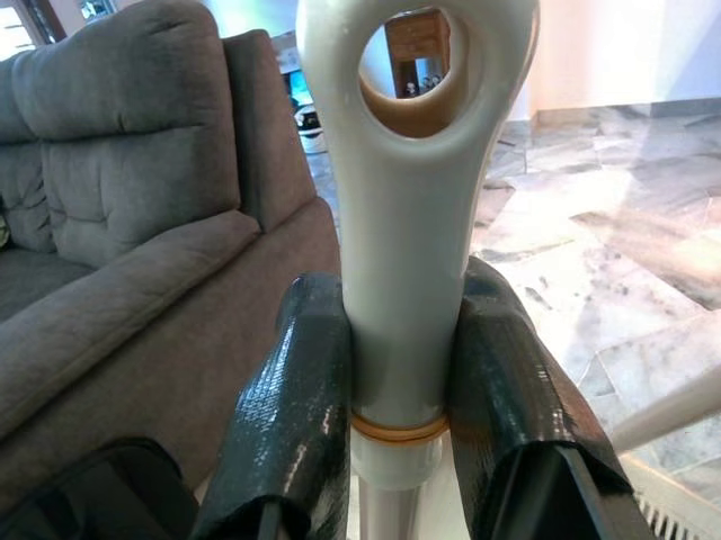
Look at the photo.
Checking the surface at column 411, row 482 against the pale looped handle at column 412, row 213, the one with less depth is the pale looped handle at column 412, row 213.
Looking through the camera, the surface at column 697, row 470 is about seventy-nine centimetres away.
Along the optical axis, the surface at column 537, row 286 is offset behind the surface at column 617, row 350 by twenty-six centimetres.
The surface at column 278, row 248 is at a depth of ninety-five centimetres.
Relative to the camera, the surface at column 124, row 89 sits at a depth of eighty-two centimetres.
